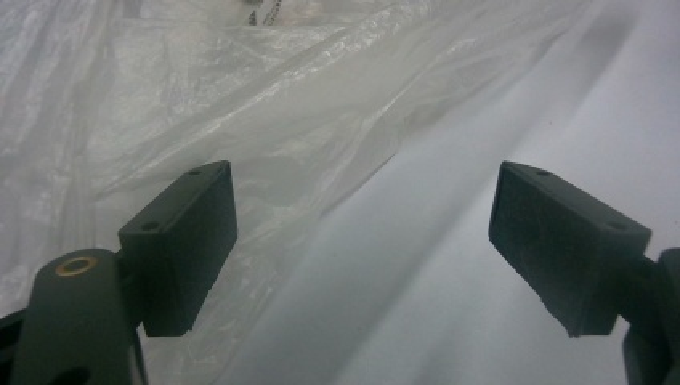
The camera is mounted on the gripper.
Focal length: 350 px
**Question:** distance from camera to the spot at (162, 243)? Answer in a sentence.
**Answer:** From the viewpoint of this photo, the spot at (162, 243) is 6.9 cm away.

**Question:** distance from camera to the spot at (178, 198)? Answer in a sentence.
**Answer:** From the viewpoint of this photo, the spot at (178, 198) is 8.3 cm away.

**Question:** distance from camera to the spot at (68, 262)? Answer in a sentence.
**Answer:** From the viewpoint of this photo, the spot at (68, 262) is 6.9 cm away.

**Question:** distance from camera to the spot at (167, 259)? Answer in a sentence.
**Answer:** From the viewpoint of this photo, the spot at (167, 259) is 7.1 cm away.

